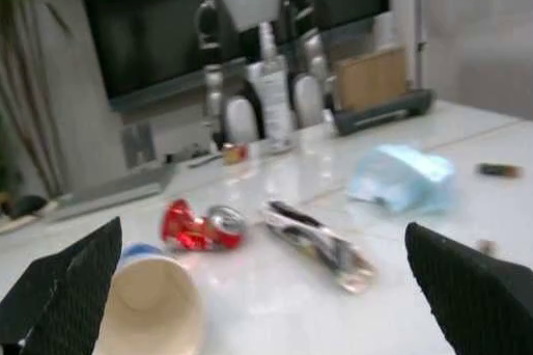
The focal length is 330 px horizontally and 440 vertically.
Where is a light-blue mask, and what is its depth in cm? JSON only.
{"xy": [402, 176], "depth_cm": 38.9}
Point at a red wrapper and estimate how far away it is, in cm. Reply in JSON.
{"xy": [194, 224], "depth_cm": 46.7}
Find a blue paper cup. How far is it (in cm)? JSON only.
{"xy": [153, 322], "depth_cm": 35.0}
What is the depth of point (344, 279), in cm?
31.5
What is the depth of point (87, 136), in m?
2.694
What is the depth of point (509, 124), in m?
0.548
